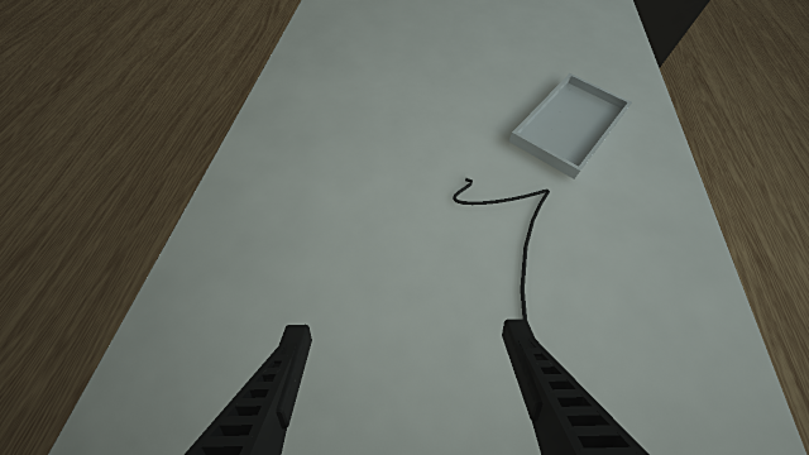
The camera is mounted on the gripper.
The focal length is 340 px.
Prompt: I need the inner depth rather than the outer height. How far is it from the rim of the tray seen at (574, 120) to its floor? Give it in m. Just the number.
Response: 0.010

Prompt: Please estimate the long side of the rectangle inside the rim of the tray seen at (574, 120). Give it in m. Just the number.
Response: 0.129

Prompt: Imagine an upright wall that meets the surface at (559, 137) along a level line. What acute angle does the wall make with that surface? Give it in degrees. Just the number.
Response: 90

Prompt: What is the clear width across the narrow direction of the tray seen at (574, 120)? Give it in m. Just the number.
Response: 0.072

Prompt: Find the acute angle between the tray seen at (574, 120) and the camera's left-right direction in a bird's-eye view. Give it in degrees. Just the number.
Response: 50

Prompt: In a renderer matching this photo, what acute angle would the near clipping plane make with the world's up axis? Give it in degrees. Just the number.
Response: 60

